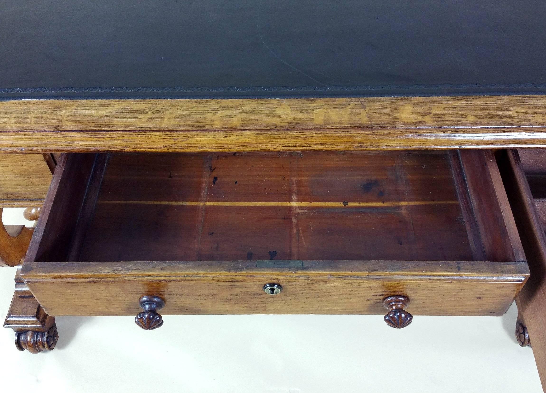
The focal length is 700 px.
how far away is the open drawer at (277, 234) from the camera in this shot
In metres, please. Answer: 0.978
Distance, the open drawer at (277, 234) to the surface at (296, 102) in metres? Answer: 0.200
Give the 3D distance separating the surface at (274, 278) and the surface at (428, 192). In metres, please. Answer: 0.301
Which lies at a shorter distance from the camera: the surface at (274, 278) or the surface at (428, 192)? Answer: surface at (274, 278)
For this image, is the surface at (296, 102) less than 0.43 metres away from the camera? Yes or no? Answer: no
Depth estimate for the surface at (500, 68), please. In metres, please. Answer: 0.926
